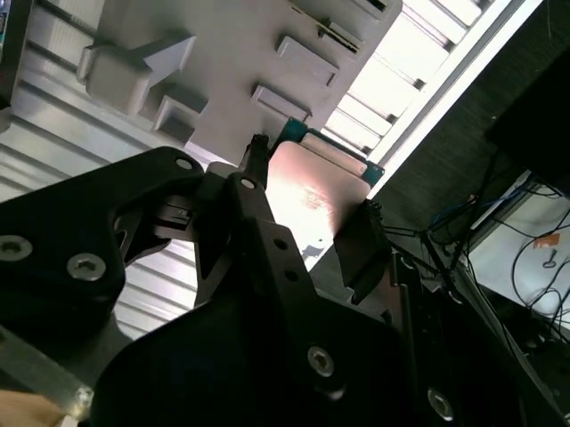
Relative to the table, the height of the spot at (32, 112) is 0 inches.
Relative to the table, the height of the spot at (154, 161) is 10 inches.
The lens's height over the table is 13 inches.
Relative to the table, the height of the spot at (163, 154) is 10 inches.
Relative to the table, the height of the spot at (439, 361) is 11 inches.
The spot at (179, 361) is 12 inches above the table.
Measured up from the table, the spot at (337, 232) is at 8 inches.
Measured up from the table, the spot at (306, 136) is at 8 inches.
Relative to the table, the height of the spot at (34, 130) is 0 inches.
